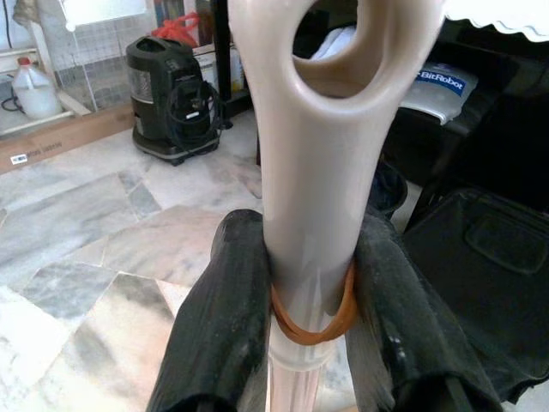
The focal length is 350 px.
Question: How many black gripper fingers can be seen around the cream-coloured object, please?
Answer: There are two black gripper fingers.

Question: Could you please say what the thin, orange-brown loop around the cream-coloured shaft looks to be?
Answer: It looks to be a rubber band.

Question: distance from camera to the cream broom handle @ (322, 196) (meters)? Leave out the unit.
Answer: 0.064

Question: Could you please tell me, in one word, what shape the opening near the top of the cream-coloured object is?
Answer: Oval.

Question: Would you say pixel (70, 265) or pixel (462, 139) is farther from the camera?
Answer: pixel (70, 265)

